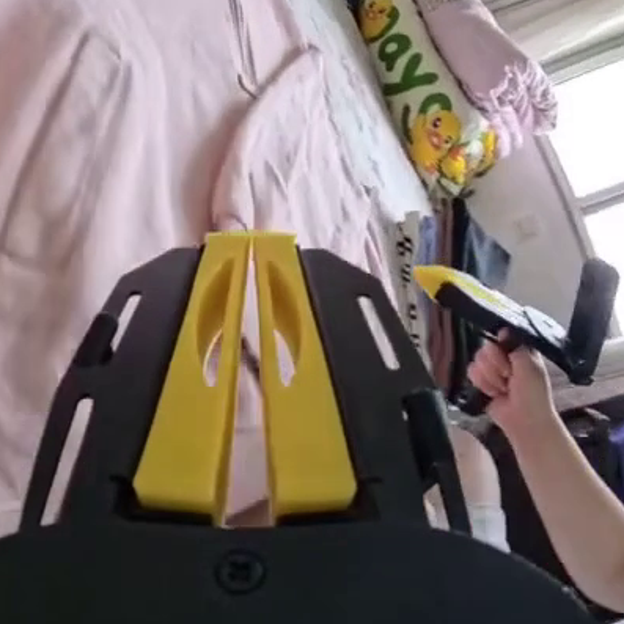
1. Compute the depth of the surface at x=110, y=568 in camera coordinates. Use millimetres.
50 millimetres.
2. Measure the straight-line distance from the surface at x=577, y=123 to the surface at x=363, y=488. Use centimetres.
About 260.2 centimetres.
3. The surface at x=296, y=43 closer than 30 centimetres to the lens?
No.
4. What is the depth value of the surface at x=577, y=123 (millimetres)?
The camera is 2004 millimetres from the surface at x=577, y=123.
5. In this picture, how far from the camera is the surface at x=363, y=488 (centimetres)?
Its depth is about 7.0 centimetres.
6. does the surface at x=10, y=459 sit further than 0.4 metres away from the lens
No.
